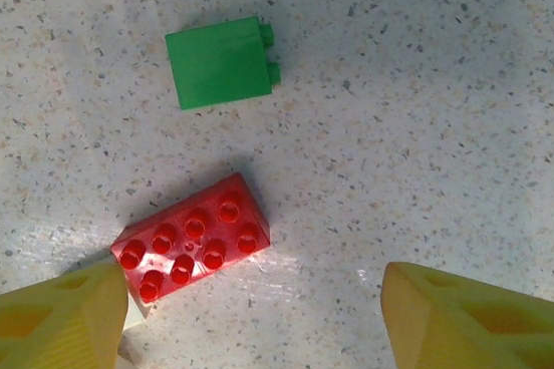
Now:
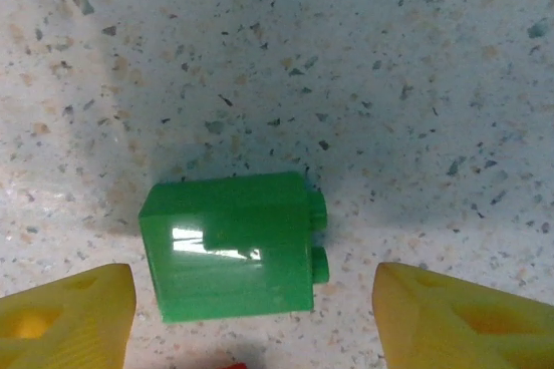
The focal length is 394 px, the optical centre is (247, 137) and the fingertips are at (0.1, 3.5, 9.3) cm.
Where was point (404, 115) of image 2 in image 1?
out of view
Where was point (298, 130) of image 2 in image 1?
out of view
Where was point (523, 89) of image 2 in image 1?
out of view
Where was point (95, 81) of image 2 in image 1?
out of view
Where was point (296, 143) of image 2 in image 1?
[254, 3]
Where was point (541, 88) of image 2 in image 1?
out of view
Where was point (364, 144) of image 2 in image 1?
[294, 0]
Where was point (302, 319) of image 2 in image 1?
[274, 131]
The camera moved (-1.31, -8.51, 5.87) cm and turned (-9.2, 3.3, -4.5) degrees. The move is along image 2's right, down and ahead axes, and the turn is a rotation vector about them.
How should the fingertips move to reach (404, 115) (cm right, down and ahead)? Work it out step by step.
Match in image 1: out of view, so can't triangulate
Depth ≈ 9.6 cm
Right of the camera = (x - centre x) × depth / focal length = (404 - 247) × 9.6 / 394 = 3.8 cm
Down from the camera = (y - centre y) × depth / focal length = (115 - 137) × 9.6 / 394 = -0.5 cm
Offset = (right, down, depth) - fingertips = (3.8, -0.5, 9.6) - (0.1, 3.5, 9.3) = (3.7, -4.0, 0.3) cm
Would closing now pinch that exact spot? no
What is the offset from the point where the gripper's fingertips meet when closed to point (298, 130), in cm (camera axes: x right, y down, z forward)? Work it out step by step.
Match in image 1: out of view, so can't triangulate
Depth ≈ 9.7 cm
Right of the camera = (x - centre x) × depth / focal length = (298 - 247) × 9.7 / 394 = 1.3 cm
Down from the camera = (y - centre y) × depth / focal length = (130 - 137) × 9.7 / 394 = -0.2 cm
Offset = (right, down, depth) - fingertips = (1.3, -0.2, 9.7) - (0.1, 3.5, 9.3) = (1.2, -3.7, 0.4) cm
Would closing now pinch that exact spot? no
